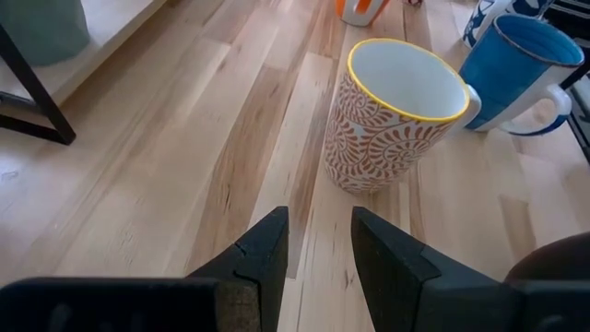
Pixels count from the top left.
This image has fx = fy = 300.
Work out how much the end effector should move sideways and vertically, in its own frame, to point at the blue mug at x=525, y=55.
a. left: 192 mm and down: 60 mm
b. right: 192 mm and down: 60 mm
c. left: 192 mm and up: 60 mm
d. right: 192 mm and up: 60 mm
d. right: 192 mm and up: 60 mm
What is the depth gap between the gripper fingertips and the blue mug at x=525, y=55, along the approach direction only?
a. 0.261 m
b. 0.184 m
b. 0.184 m
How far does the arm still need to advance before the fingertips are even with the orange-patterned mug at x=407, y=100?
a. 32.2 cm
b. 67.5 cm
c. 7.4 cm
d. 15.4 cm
d. 15.4 cm
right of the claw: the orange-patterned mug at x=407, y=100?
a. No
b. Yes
b. Yes
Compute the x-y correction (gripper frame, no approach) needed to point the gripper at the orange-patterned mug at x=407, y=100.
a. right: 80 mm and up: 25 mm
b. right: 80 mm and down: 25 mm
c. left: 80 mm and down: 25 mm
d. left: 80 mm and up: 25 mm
a. right: 80 mm and up: 25 mm
